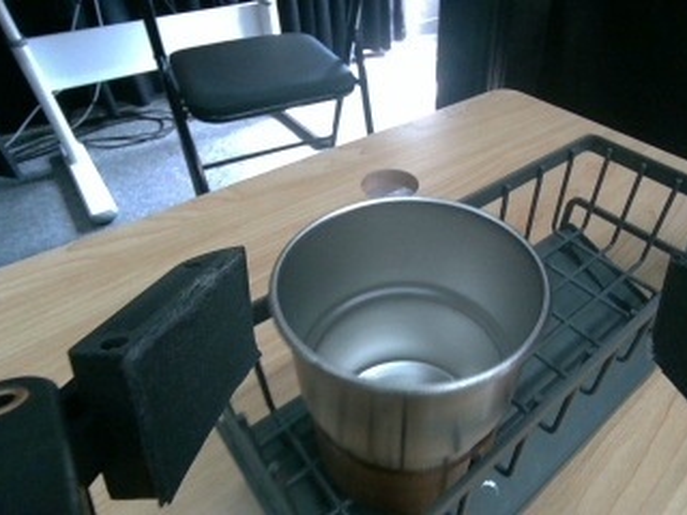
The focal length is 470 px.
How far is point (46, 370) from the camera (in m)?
0.257
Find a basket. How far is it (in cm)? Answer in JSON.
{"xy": [642, 215], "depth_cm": 37.8}
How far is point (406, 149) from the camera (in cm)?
45.1
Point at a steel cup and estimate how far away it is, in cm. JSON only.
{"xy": [411, 331], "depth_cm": 19.2}
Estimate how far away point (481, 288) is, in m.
0.168
